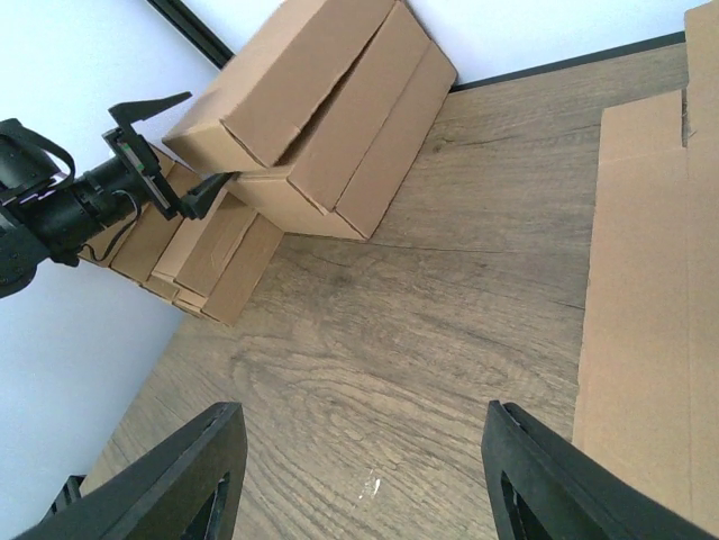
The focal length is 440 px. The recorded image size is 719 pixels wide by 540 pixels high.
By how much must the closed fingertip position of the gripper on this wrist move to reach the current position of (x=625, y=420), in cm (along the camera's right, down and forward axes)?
(15.8, 5.5, 16.4)

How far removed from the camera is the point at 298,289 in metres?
0.555

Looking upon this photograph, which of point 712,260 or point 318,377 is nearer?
point 712,260

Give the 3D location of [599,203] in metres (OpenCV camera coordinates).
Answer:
(0.191, -0.053, 0.343)

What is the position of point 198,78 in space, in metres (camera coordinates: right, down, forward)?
(-0.280, -0.337, 0.767)

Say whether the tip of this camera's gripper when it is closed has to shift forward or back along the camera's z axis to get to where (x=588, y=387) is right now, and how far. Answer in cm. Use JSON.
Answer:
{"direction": "forward", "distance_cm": 18.6}

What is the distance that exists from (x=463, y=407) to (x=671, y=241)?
0.185m

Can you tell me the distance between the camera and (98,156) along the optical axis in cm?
68.1

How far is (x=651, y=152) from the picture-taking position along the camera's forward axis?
33.6 centimetres

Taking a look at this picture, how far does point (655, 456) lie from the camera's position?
0.792ft

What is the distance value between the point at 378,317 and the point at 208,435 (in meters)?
0.368

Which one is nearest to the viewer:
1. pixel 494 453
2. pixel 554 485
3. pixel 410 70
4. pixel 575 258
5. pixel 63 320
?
pixel 554 485

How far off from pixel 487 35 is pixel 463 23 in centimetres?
3.1

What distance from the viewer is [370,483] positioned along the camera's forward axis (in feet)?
1.149

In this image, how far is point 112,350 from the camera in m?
0.722

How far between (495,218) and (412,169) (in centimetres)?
15.6

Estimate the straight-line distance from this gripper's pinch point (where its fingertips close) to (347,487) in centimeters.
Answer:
30.4

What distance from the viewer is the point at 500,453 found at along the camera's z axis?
84mm

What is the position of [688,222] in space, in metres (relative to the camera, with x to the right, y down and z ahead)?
(0.223, -0.032, 0.293)

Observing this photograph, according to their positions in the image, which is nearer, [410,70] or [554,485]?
[554,485]

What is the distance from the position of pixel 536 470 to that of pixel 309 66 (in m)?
0.452

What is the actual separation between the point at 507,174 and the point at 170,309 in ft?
2.008

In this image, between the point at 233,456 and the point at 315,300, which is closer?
the point at 233,456

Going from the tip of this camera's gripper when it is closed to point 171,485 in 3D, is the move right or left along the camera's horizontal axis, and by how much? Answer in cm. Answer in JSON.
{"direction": "left", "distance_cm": 2.8}

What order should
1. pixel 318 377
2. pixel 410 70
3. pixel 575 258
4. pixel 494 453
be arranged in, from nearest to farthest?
pixel 494 453 < pixel 575 258 < pixel 318 377 < pixel 410 70

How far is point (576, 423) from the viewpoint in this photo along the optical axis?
0.902 feet

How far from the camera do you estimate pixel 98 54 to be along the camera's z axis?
26.20 inches
